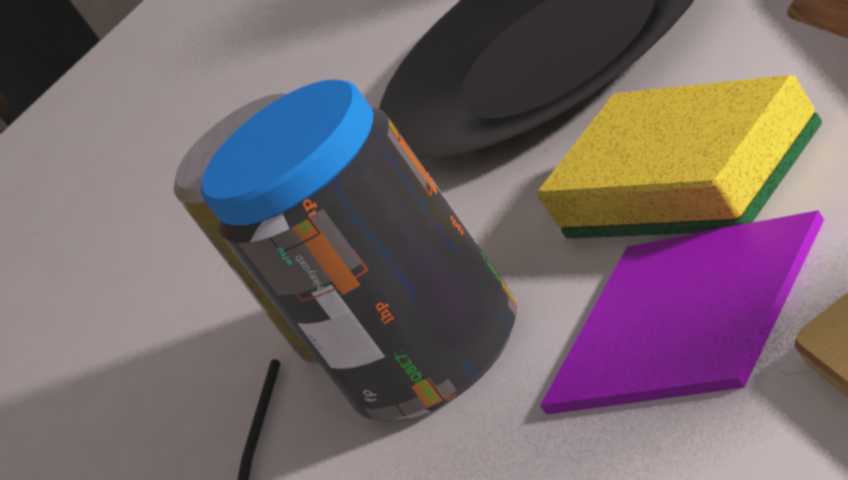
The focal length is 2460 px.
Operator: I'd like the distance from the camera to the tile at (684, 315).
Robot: about 998 mm
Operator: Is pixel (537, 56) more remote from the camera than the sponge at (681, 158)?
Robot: yes
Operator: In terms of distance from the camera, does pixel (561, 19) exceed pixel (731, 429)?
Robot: yes
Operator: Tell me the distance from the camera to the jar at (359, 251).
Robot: about 1017 mm
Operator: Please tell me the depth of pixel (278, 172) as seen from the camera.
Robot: about 1008 mm
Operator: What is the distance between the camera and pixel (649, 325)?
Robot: about 1007 mm
